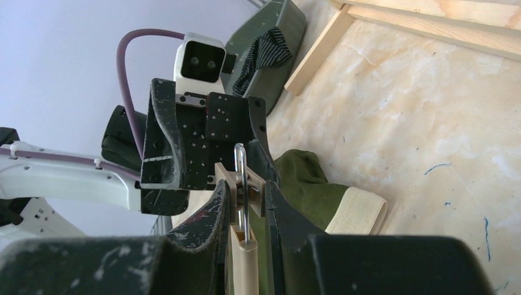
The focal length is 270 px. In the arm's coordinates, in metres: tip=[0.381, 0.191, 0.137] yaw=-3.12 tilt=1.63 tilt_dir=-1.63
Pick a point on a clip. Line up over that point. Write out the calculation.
Clip: pixel (245, 177)
Going straight down, the gripper lands at: (253, 185)
Error right in the image ≈ 0.002 m
Error up in the image ≈ 0.001 m
Image right, in the arm's axes = (cos(yaw), sin(yaw)) = (cos(-3.12), sin(-3.12)) = (-1.000, -0.022)
Image up, in the arm's axes = (-sin(yaw), cos(yaw)) = (0.022, -1.000)
Move = error right × image right + error up × image up = 0.002 × (-1.000, -0.022) + 0.001 × (0.022, -1.000) = (-0.002, -0.001) m
Target = tip + move = (0.381, 0.191) + (-0.002, -0.001) = (0.379, 0.190) m
Length of the move = √((-0.002)² + (-0.001)²) = 0.002 m
Lined up before moving (within 0.02 m)? 0.002 < 0.02, so yes
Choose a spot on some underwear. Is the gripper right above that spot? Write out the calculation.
Underwear: pixel (307, 185)
Going straight down, the gripper lands at: (253, 185)
Error right in the image ≈ -0.054 m (as if seen from straight overhead; perspective puts the point's pixel right of the landing spot)
Error up in the image ≈ 0.085 m
Image right, in the arm's axes = (cos(yaw), sin(yaw)) = (cos(-3.12), sin(-3.12)) = (-1.000, -0.022)
Image up, in the arm's axes = (-sin(yaw), cos(yaw)) = (0.022, -1.000)
Move = error right × image right + error up × image up = -0.054 × (-1.000, -0.022) + 0.085 × (0.022, -1.000) = (0.056, -0.084) m
Target = tip + move = (0.381, 0.191) + (0.056, -0.084) = (0.437, 0.107) m
Length of the move = √(0.056² + (-0.084)²) = 0.101 m
Lined up (within 0.02 m)? 0.101 ≥ 0.02, so no
